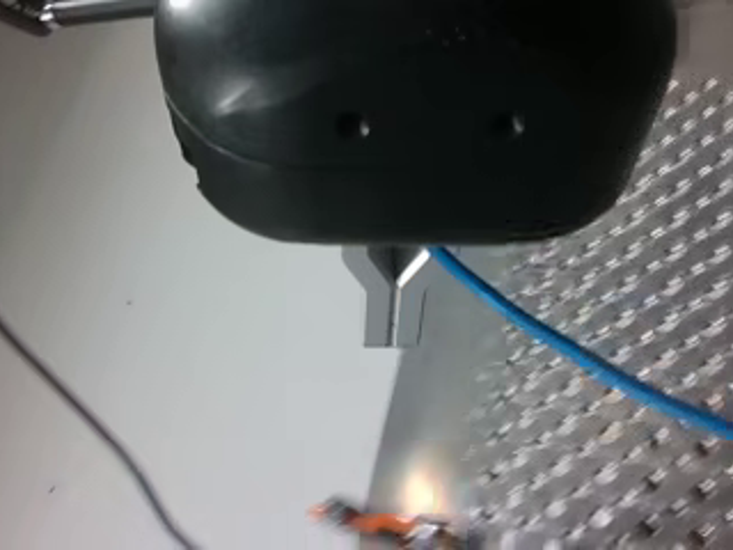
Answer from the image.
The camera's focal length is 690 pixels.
(1) Camera distance of the surface at (653, 429)? Use m.
Solution: 0.326 meters.
(2) Distance between the surface at (617, 409) and the surface at (271, 342) please
Use m.
Solution: 0.220 meters.
(3) Which object, the surface at (541, 289) or the surface at (271, 342), has more distance to the camera?
Solution: The surface at (271, 342).
(4) Not the pixel distance, the real one: how far is the surface at (578, 386) from the surface at (541, 289)? Use m.
Solution: 0.058 meters.
(5) Which is closer to where the photo was taken from, the surface at (578, 386) or the surface at (287, 415)?
Solution: The surface at (578, 386).
(6) How far is the surface at (617, 409) from where the picture was taken? Use m.
Solution: 0.336 meters.
(7) need distance the surface at (385, 406) to the surface at (653, 429)
Use m.
Solution: 0.142 meters.
(8) What's the distance from my viewpoint to the surface at (385, 406)? Use m.
Solution: 0.400 meters.
